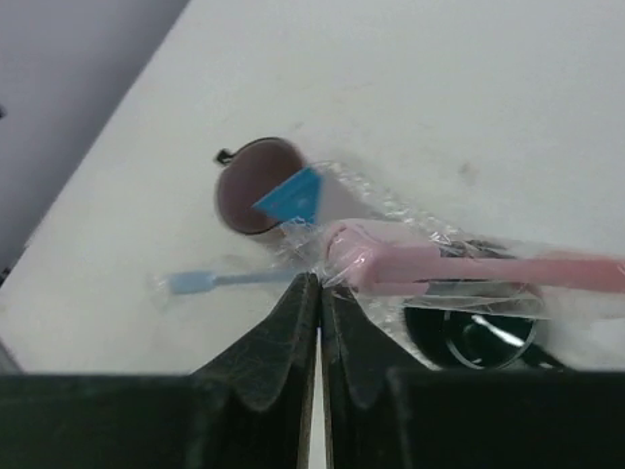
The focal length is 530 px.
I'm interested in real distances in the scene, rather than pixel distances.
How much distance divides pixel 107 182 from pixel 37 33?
0.684 ft

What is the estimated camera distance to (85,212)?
0.693 meters

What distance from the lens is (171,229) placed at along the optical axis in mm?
609

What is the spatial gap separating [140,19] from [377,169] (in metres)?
0.473

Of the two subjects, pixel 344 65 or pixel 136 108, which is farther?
pixel 136 108

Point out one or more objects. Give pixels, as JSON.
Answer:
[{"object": "wrapped toothbrush", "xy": [493, 271]}]

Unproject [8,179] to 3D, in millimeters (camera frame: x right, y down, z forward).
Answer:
(-417, -75, 734)

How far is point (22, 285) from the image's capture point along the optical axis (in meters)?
0.708

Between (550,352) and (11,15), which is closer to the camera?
(550,352)

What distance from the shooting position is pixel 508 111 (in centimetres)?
46.4

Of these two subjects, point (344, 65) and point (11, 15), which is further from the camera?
point (11, 15)

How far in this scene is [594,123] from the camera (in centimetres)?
42.5

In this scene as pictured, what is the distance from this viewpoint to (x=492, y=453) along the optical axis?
31mm

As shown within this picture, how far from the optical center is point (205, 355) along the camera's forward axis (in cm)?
53.3

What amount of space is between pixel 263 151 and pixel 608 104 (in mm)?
294

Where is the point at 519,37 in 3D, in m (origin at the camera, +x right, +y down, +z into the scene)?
(0.193, -0.184, 0.482)

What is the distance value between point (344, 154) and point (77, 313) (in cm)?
37.3

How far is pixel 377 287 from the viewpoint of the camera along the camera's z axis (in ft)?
0.442
